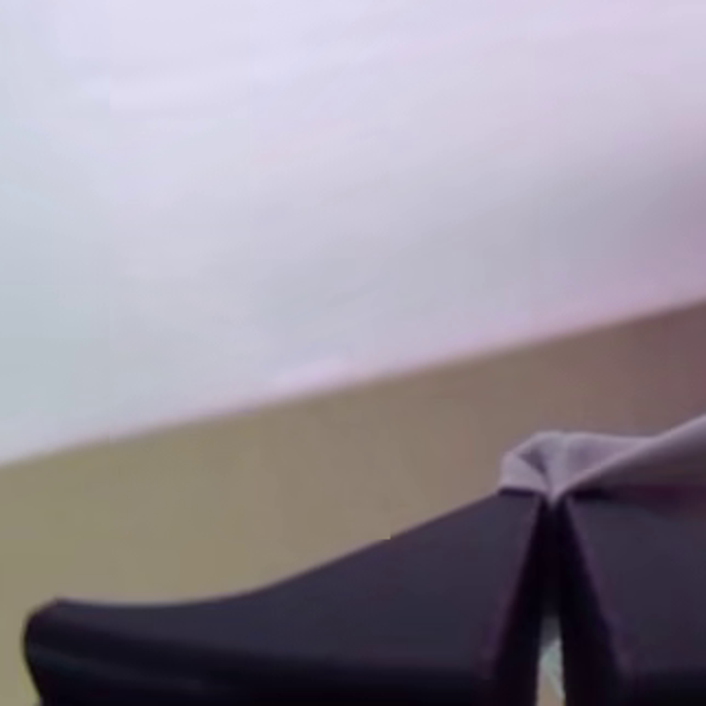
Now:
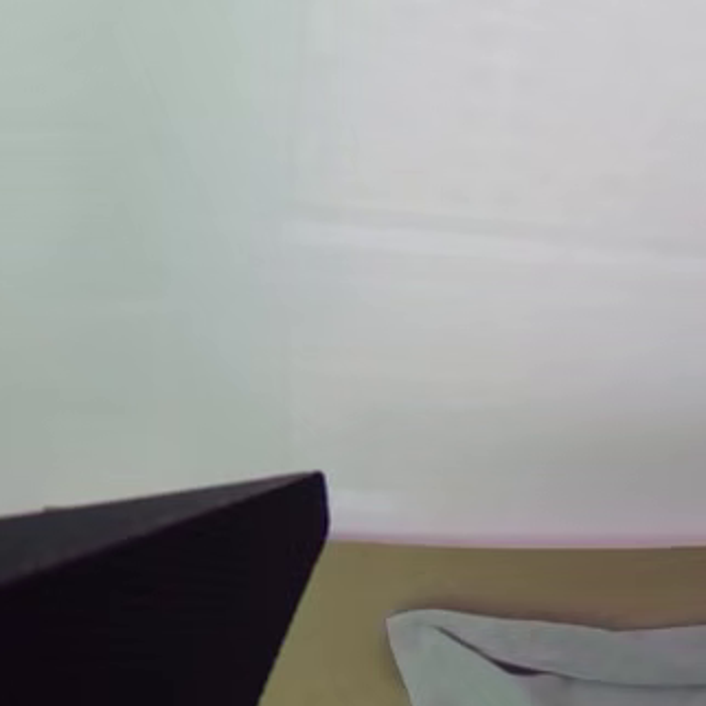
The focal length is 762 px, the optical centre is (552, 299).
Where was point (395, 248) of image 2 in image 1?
[127, 82]
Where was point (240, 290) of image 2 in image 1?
out of view
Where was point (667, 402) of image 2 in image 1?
[492, 173]
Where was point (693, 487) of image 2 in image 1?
[555, 263]
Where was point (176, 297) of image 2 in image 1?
out of view
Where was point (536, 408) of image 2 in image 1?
[343, 216]
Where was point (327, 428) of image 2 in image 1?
[130, 302]
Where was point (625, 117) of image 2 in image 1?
out of view
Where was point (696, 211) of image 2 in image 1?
out of view
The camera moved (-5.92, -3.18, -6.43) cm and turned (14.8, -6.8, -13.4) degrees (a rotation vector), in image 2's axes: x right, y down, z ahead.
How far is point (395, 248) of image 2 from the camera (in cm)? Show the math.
Match in image 1: (127, 82)
Lens distortion: too large to triangulate
Depth by eye ≈ 43.2 cm
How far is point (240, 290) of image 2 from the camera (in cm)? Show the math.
Match in image 1: out of view, so can't triangulate
Depth by eye ≈ 42.5 cm
